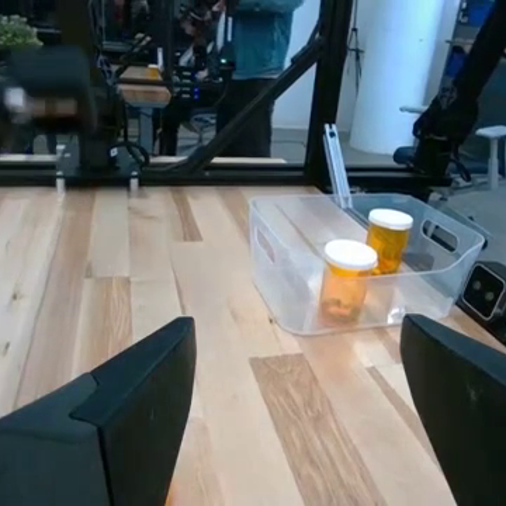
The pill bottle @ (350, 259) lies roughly 283 mm from the fingertips.
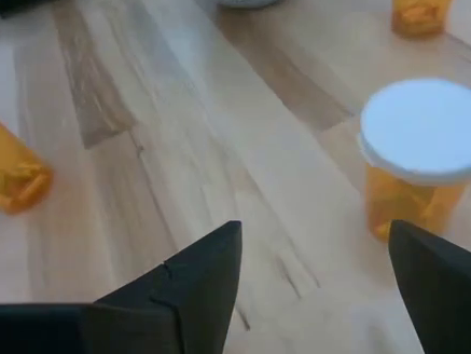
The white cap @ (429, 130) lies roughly 52 mm from the fingertips.
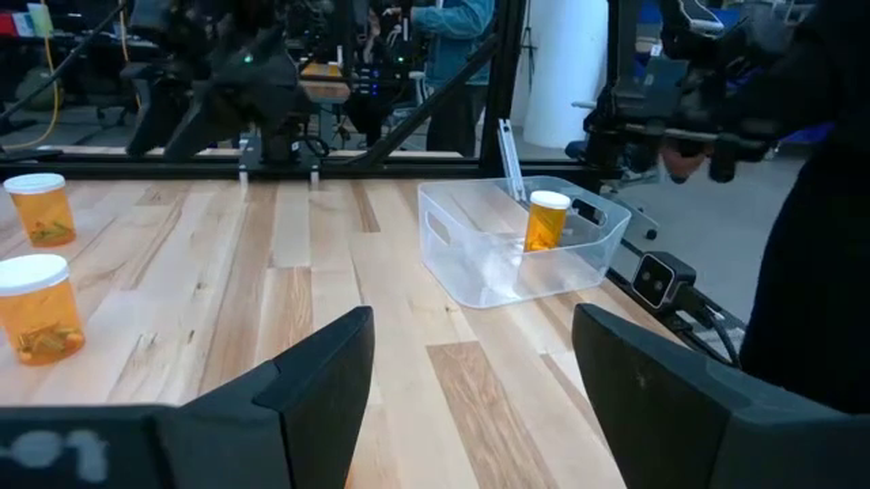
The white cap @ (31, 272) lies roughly 340 mm from the fingertips.
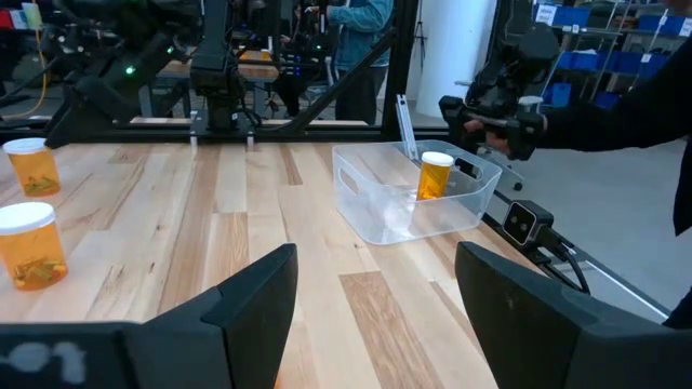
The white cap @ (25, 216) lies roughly 339 mm from the fingertips.
